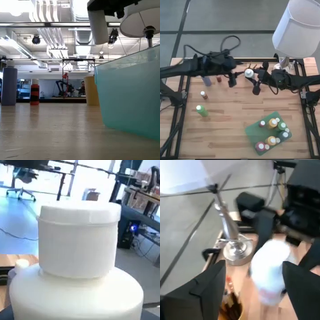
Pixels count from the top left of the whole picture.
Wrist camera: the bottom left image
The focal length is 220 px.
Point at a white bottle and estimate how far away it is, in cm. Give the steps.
Location: (75, 286)
Edge pixels: (11, 297), (143, 297)
Size in the image = 143 - 11 = 132 px
Real size ≈ 4.3 cm
Distance from the camera = focal length · real size / size in the image = 220 · 4.3 / 132 = 7.2 cm
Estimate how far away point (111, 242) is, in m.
0.065
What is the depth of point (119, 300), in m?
0.065
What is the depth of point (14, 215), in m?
3.899
